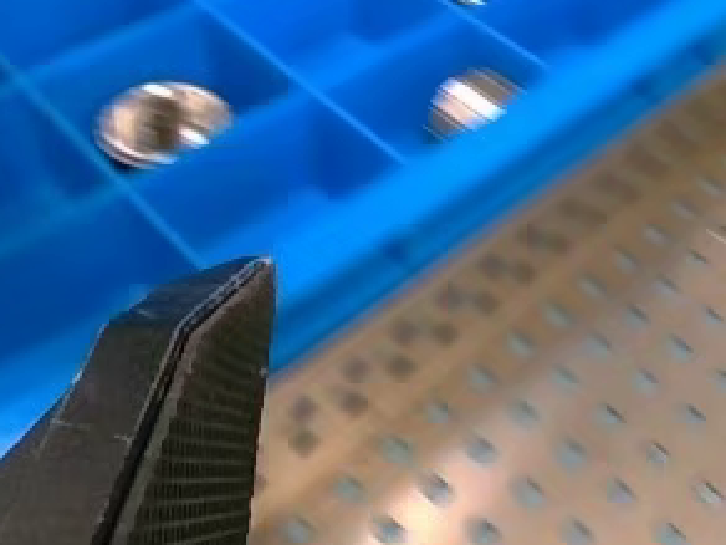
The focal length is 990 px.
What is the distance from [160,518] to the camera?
72 mm

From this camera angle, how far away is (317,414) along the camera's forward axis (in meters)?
0.228

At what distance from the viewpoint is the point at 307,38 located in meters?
0.314

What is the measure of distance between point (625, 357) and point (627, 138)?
57mm

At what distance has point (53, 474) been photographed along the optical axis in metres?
0.070

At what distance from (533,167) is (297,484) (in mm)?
91

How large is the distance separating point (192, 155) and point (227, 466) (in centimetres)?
16.4

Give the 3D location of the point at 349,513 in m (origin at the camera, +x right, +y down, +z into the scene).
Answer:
(-0.003, 0.054, 0.226)

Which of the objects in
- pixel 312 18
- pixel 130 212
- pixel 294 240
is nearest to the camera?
pixel 294 240

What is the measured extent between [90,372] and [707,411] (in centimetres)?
19.7

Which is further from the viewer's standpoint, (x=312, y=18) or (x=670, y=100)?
(x=312, y=18)

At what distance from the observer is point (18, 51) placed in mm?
306

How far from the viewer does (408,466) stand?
0.234 m

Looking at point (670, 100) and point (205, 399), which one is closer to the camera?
point (205, 399)

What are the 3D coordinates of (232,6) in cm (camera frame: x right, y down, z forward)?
(-3.8, -7.9, 28.7)

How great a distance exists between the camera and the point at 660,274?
0.269 metres

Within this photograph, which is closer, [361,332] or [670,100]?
[361,332]

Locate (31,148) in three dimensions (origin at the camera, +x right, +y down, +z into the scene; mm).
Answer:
(-89, -34, 270)

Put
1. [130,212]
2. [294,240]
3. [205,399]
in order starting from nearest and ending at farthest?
[205,399] < [294,240] < [130,212]

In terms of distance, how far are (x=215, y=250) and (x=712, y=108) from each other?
0.149 m

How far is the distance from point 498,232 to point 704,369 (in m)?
0.068

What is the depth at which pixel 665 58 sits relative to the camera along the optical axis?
0.246 metres

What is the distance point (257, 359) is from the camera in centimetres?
9.6
